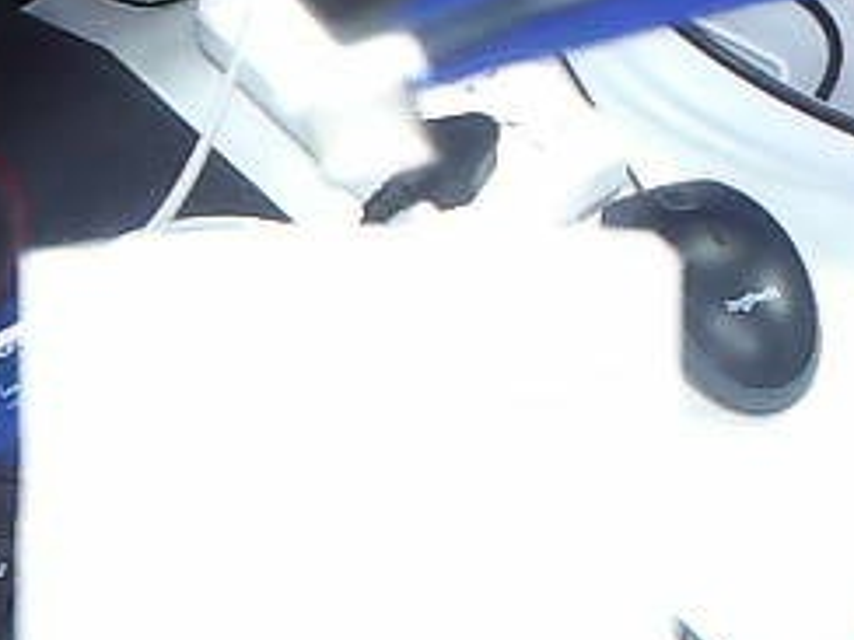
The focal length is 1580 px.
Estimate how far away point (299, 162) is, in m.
0.63
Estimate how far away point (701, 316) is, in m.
0.56
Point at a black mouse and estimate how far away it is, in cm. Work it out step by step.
Position in the image: (747, 292)
Opposite edges: (673, 186), (790, 401)
Apparent span = √((790 - 673)² + (401 - 186)²) = 245 px
Actual span ≈ 9.3 cm
Distance from the camera = focal length · actual span / apparent span = 1580 · 9.3 / 245 = 60.0 cm
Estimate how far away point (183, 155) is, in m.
0.62
